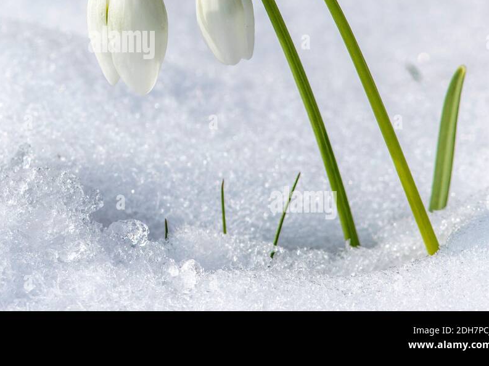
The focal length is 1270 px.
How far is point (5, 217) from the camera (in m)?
0.203
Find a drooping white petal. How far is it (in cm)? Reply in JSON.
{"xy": [138, 22], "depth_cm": 17.4}
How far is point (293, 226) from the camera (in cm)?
23.0
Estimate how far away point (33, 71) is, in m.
0.248
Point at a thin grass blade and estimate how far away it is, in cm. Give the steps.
Pixel: (283, 216)
Edge pixels: (270, 257), (298, 172)
Apparent size = √((298 - 270)² + (257 - 172)²) = 89 px
Actual size ≈ 1.4 cm
Distance from the camera = focal length × actual size / apparent size = 1270 × 1.4 / 89 = 20.0 cm
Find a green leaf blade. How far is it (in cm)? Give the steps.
Pixel: (446, 142)
Edge pixels: (436, 210), (459, 65)
Apparent size = √((459 - 436)² + (210 - 65)²) = 147 px
Actual size ≈ 2.4 cm
Distance from the camera = focal length × actual size / apparent size = 1270 × 2.4 / 147 = 20.7 cm
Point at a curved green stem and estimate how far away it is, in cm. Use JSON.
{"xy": [348, 43], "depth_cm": 19.2}
